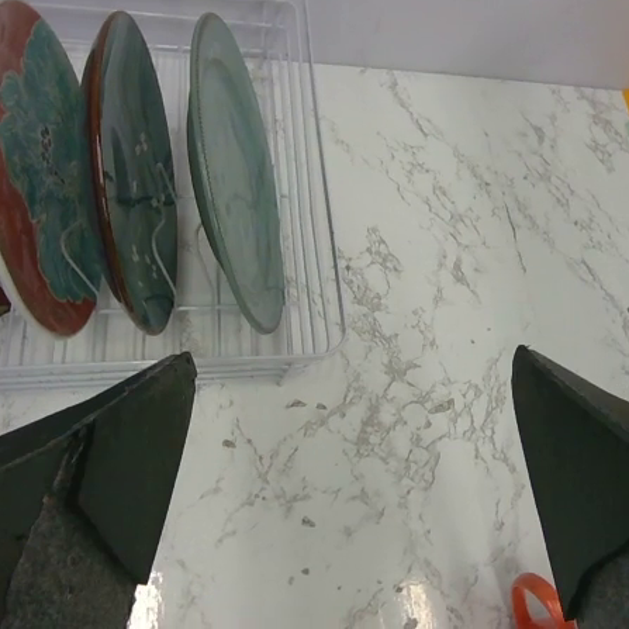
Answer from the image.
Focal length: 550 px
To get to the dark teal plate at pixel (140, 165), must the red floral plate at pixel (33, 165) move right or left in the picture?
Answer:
Right
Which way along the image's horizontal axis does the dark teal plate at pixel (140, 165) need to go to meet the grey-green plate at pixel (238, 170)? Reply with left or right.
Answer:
Right
